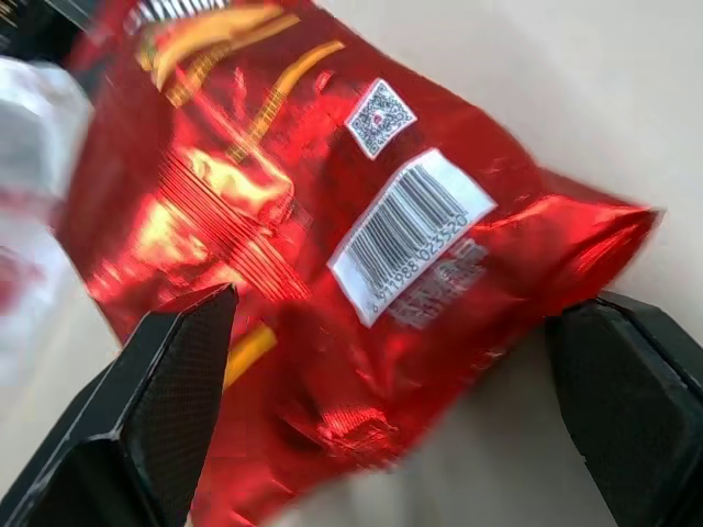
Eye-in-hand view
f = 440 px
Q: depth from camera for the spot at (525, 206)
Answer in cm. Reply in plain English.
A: The distance from the camera to the spot at (525, 206) is 7.6 cm.
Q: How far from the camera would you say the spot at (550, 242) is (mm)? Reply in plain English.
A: The estimated depth of the spot at (550, 242) from the camera is 74 mm.
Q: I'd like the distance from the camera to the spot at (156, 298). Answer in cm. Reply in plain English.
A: Looking through the camera, the spot at (156, 298) is about 13.0 cm away.
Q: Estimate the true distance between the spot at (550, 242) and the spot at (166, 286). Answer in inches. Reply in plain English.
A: distance from the spot at (550, 242) to the spot at (166, 286) is roughly 4.1 in
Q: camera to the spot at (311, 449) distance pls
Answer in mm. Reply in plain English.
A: Along the camera's viewing axis, the spot at (311, 449) is 101 mm out.
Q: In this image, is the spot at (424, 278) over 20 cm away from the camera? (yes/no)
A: no
